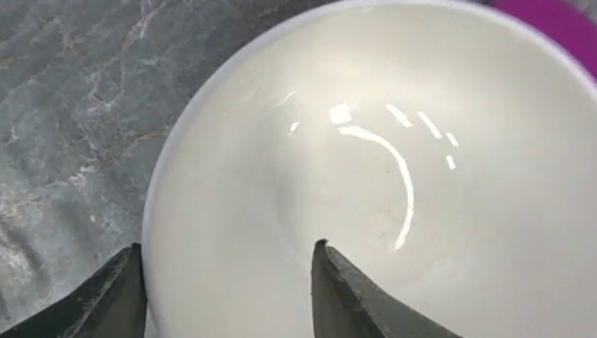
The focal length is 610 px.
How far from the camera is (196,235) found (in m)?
0.156

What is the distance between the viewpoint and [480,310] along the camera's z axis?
179 millimetres

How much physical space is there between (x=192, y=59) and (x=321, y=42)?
56 millimetres

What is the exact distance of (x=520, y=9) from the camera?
0.199m

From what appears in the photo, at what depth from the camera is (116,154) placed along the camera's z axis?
19.4 cm

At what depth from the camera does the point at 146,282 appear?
13.5 cm

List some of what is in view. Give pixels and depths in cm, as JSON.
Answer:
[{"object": "white bowl", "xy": [431, 203], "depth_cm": 19.1}]

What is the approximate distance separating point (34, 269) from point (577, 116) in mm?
167

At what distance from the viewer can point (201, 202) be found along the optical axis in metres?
0.158

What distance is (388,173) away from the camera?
0.192m

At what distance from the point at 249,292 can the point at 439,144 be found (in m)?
0.070

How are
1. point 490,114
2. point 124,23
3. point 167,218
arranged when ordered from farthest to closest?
point 124,23 > point 490,114 > point 167,218

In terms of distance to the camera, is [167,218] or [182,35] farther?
[182,35]

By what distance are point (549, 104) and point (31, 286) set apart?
16.6 centimetres

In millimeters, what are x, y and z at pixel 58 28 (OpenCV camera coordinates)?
(-75, -44, 185)

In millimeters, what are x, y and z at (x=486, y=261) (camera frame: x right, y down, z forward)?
(53, 27, 181)

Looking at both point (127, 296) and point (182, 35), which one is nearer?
point (127, 296)

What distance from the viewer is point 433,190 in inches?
7.47
